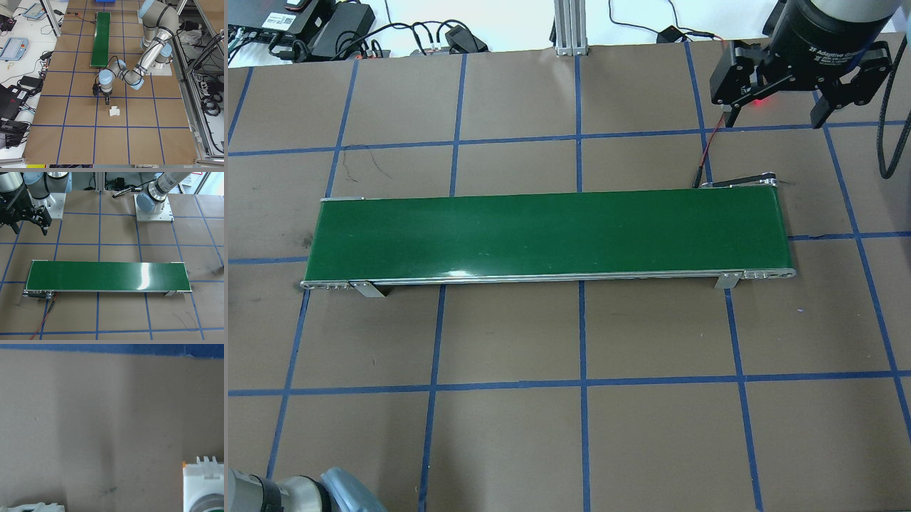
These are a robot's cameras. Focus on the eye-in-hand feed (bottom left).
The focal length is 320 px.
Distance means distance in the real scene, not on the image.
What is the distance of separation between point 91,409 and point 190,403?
6.0 cm

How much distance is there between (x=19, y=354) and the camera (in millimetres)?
200

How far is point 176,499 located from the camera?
0.205m

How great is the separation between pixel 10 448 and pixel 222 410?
0.439 ft

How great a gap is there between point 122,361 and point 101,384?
0.019 metres

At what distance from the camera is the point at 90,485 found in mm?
212

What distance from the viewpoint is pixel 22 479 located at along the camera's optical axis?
21.8 centimetres

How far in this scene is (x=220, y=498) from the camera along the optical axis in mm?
158

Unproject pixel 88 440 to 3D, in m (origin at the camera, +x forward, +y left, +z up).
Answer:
(0.205, 0.014, -0.008)

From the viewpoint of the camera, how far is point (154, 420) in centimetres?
19.5

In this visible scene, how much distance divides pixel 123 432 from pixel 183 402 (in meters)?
0.041

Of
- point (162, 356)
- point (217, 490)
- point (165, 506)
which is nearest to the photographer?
point (217, 490)

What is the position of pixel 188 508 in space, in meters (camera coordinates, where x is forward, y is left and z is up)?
(0.169, -0.041, -0.043)

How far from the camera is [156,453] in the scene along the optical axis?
200mm

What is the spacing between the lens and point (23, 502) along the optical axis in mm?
222

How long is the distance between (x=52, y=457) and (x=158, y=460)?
67mm

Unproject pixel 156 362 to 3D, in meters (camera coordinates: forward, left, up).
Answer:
(0.187, -0.026, 0.039)

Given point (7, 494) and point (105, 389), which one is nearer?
point (105, 389)

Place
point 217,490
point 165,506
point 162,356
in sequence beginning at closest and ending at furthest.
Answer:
point 217,490 < point 162,356 < point 165,506

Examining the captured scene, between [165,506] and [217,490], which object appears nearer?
[217,490]

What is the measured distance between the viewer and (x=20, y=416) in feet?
0.683
